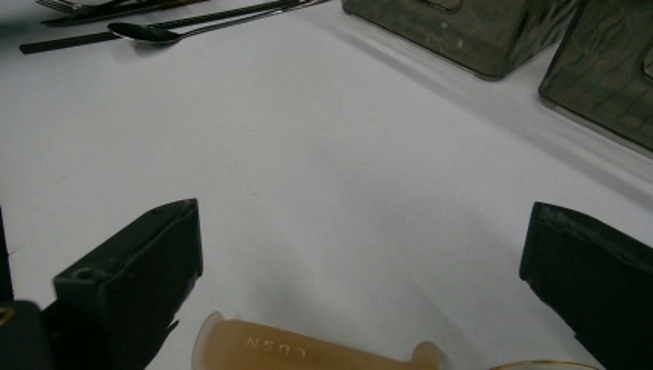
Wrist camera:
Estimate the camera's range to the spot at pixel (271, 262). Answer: 14.0 cm.
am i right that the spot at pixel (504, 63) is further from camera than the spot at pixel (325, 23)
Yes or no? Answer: No.
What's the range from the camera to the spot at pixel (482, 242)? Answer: 13.6 cm.
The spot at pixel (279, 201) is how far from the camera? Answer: 16.0 cm.
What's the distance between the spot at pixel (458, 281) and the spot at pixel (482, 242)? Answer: 2.1 cm.
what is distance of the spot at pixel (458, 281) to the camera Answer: 12.7 cm.
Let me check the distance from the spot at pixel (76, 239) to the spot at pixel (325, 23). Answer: 22.2 cm.
